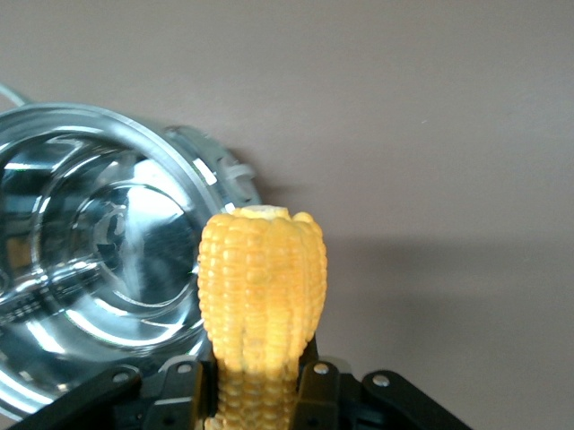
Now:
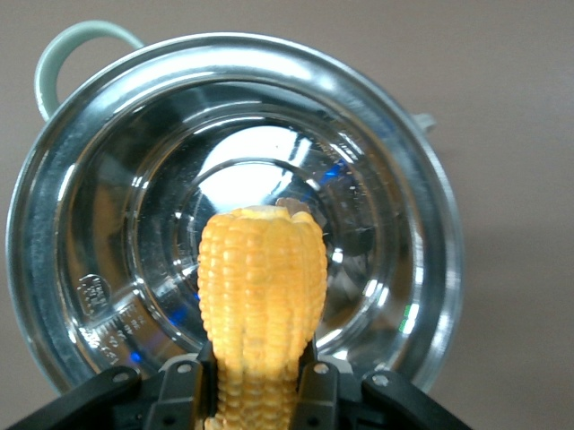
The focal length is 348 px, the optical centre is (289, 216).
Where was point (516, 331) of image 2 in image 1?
[353, 337]
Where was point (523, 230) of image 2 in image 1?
[362, 256]
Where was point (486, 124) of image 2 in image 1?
[335, 166]
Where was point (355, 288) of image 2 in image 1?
hidden
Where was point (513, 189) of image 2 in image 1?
[355, 221]
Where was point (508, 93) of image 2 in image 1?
[354, 143]
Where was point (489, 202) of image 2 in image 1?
[335, 231]
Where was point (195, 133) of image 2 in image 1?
[78, 164]
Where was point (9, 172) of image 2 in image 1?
out of view
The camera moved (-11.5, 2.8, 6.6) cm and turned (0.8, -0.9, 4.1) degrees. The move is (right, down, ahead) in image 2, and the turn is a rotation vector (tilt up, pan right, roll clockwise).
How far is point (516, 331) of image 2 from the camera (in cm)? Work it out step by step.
Match in image 1: (353, 337)
Lens distortion: small
Corrected for the turn = (353, 337) rotated by (-0.8, 0.9, -4.1) degrees = (368, 338)
Shift in x = 368 - 516 = -148 px
Pixels from centre = 368 - 289 = 79 px
Depth = (focal length * move right - pixels from centre * move ahead) / shift = (348 * (-11.5) - 79 * 6.6) / (-148) = (-4002 - 521.4) / (-148) = -4523.4 / (-148) = 30.6 cm
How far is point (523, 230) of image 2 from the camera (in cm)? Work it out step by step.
Match in image 1: (362, 256)
Lens distortion: small
Corrected for the turn = (362, 256) rotated by (-0.8, 0.9, -4.1) degrees = (371, 256)
Shift in x = 371 - 523 = -152 px
Pixels from centre = 371 - 289 = 82 px
Depth = (focal length * move right - pixels from centre * move ahead) / shift = (348 * (-11.5) - 82 * 6.6) / (-152) = (-4002 - 541.2) / (-152) = -4543.2 / (-152) = 29.9 cm
